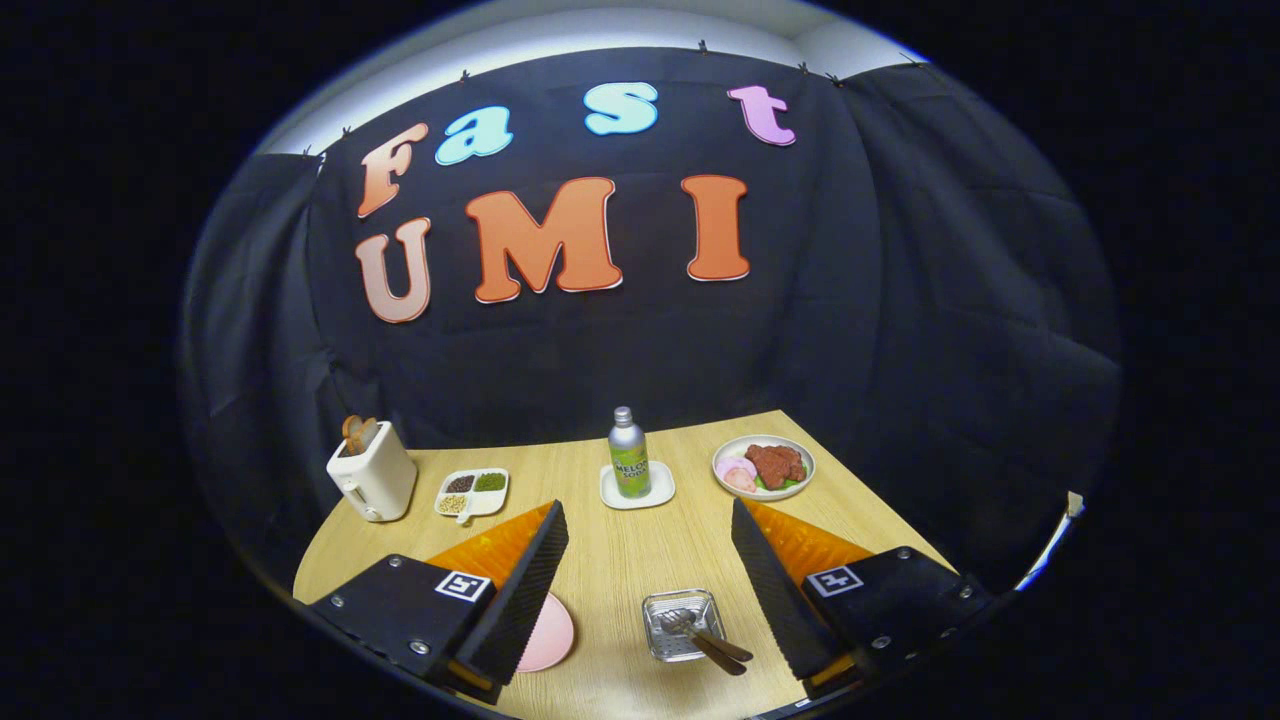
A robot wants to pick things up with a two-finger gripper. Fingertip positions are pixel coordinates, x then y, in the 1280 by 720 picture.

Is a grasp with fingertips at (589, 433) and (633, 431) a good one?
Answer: No

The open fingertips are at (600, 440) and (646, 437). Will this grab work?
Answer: No

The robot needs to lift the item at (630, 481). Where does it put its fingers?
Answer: [[602, 429], [646, 425]]

